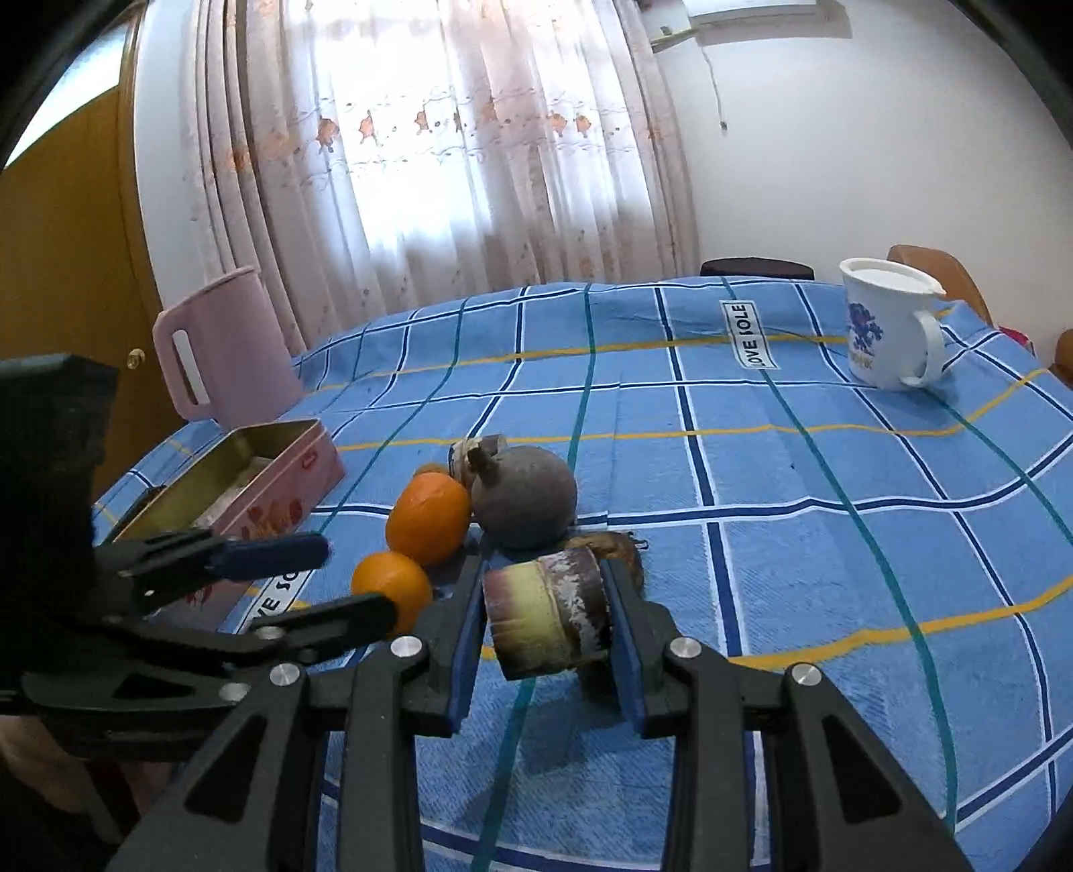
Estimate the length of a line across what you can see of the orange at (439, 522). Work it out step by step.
Actual size ≈ 3.6 cm
Endpoints: (397, 501), (465, 535)
Size in the image = sqrt((465 - 397)^2 + (535 - 501)^2) = 76 px
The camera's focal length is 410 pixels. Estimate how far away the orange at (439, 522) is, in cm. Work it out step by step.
Distance from the camera = focal length * actual size / size in the image = 410 * 3.6 / 76 = 19.4 cm
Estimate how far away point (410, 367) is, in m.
0.462
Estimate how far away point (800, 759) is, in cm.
4.5
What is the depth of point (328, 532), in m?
0.232
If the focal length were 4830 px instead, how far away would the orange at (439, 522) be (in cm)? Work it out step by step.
Distance from the camera = focal length * actual size / size in the image = 4830 * 3.6 / 76 = 228.8 cm
